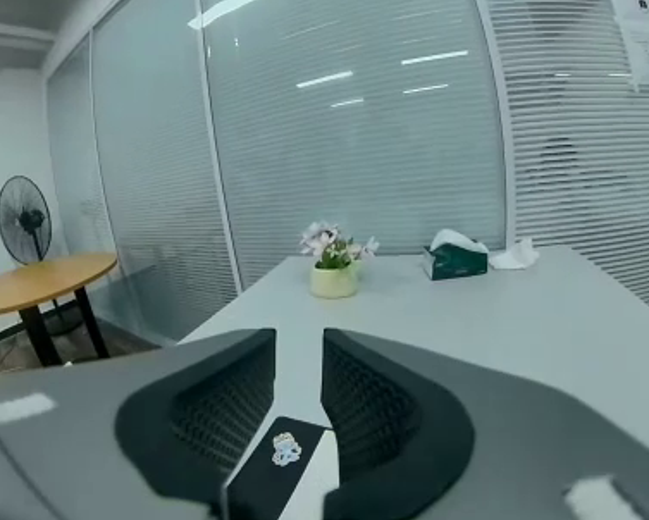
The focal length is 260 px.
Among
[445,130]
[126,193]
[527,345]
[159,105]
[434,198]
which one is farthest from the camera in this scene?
[126,193]

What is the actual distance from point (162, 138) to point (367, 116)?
3.222 ft

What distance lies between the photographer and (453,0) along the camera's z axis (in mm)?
515

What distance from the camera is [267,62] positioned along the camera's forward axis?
29.86 inches

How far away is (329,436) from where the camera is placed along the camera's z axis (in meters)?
0.318

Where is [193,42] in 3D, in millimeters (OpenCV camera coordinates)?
(-566, -929, 794)

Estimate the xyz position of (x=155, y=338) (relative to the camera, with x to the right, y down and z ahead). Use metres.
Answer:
(-1.193, 0.613, 1.679)

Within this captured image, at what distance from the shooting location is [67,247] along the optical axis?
1.844 meters

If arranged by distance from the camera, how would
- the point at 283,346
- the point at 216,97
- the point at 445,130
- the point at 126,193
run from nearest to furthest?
the point at 283,346, the point at 445,130, the point at 216,97, the point at 126,193

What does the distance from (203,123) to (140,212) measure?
2.351 feet

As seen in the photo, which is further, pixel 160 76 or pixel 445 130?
pixel 160 76

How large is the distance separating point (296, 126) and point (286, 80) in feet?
0.582

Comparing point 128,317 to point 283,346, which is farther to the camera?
point 128,317

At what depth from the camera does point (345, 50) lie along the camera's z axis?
0.676 meters

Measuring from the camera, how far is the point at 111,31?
34.89 inches

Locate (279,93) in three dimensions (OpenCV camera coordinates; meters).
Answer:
(-0.154, -0.589, 0.794)

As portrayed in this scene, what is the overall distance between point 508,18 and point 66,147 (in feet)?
9.229

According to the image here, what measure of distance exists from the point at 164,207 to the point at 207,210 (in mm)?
312

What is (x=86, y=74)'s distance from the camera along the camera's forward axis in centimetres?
105.8

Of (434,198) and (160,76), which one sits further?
(160,76)

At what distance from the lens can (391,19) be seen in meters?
0.594

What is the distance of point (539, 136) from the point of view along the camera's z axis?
0.609m

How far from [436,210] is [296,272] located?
1.622ft
